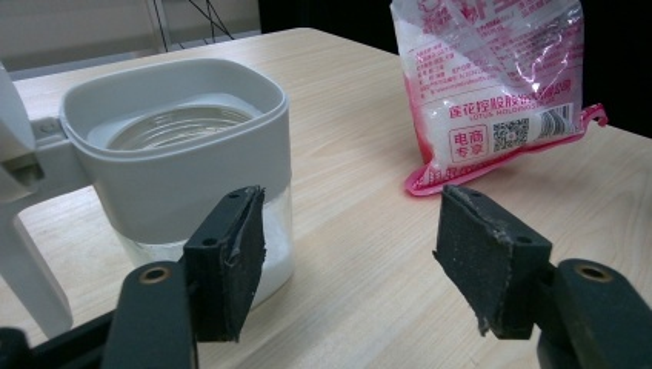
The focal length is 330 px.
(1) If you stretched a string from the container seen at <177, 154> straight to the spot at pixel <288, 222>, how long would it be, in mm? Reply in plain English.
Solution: ~72 millimetres
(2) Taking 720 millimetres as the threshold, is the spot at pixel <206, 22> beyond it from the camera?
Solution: Yes.
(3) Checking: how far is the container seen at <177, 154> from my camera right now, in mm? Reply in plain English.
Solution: I'd estimate 101 millimetres.
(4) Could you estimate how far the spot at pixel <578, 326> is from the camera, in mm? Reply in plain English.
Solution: The camera is 54 millimetres from the spot at pixel <578, 326>.
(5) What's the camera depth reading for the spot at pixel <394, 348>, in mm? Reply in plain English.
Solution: 161 millimetres, roughly.
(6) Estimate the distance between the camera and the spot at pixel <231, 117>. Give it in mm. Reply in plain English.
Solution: Roughly 157 millimetres.
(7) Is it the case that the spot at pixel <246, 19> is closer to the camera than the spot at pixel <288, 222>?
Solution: No.
